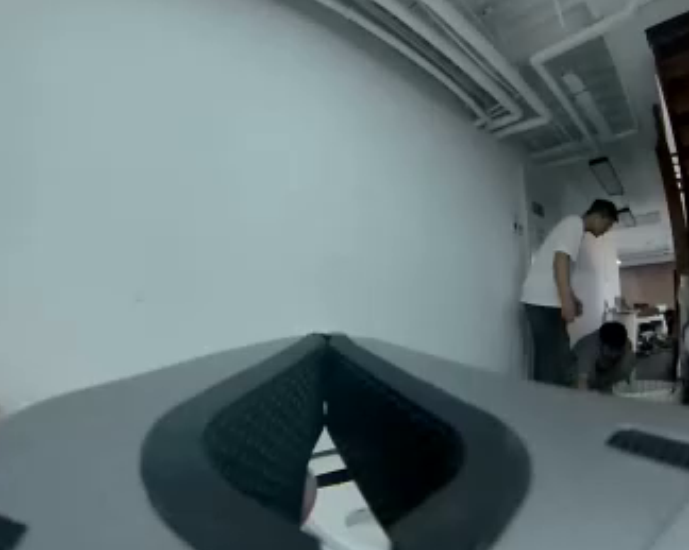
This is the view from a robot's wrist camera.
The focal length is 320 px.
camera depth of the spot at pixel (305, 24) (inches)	50
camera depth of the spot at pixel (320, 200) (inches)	52
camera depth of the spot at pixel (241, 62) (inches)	42
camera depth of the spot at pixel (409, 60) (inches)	70
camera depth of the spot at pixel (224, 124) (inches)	41
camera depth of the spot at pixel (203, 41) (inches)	38
